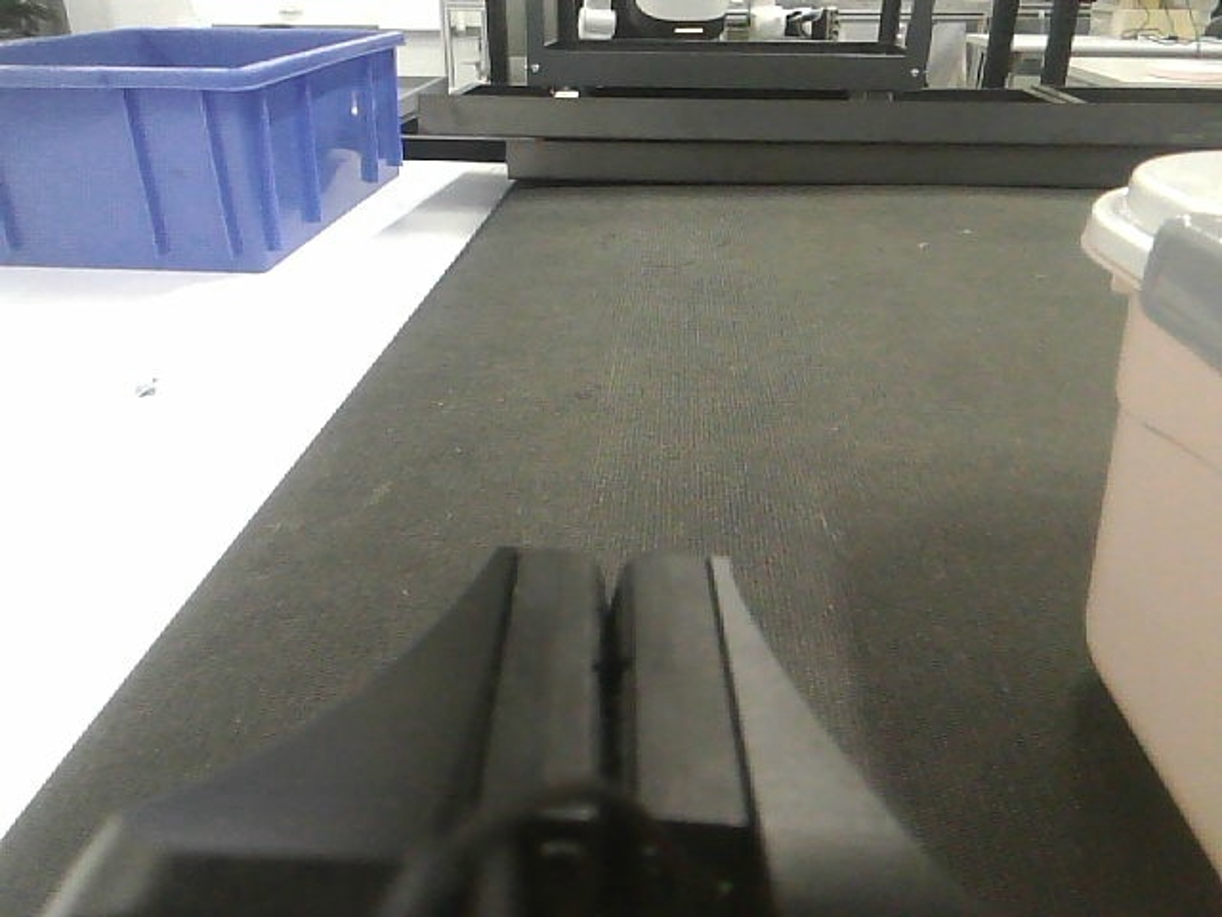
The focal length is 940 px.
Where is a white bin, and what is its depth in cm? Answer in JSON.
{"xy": [1156, 583], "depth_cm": 25.0}
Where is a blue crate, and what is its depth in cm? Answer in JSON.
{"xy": [163, 148], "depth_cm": 73.0}
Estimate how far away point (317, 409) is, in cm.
51.0
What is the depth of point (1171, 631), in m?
0.243
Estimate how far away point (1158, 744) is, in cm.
25.9
